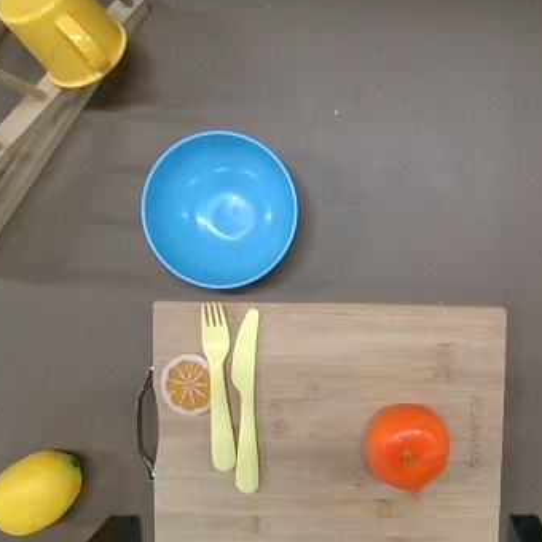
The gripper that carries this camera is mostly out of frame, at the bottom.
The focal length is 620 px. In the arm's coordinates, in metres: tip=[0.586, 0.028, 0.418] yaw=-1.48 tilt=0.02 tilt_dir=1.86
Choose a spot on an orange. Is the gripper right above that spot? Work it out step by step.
Orange: at (408, 447)
Where the gripper would land: (361, 322)
Offset right in the image ≈ 0.039 m
Offset up in the image ≈ -0.099 m
Image right, in the arm's axes = (cos(yaw), sin(yaw)) = (cos(-1.48), sin(-1.48)) = (0.091, -0.996)
Image up, in the arm's axes = (-sin(yaw), cos(yaw)) = (0.996, 0.091)
Move = offset right * image right + offset up * image up = 0.039 * (0.091, -0.996) + (-0.099) * (0.996, 0.091) = (-0.095, -0.048) m
Target = tip + move = (0.586, 0.028) + (-0.095, -0.048) = (0.491, -0.020) m
Distance to move = sqrt((-0.095)^2 + (-0.048)^2) = 0.106 m
Lined up (within 0.02 m)? 0.106 >= 0.02, so no
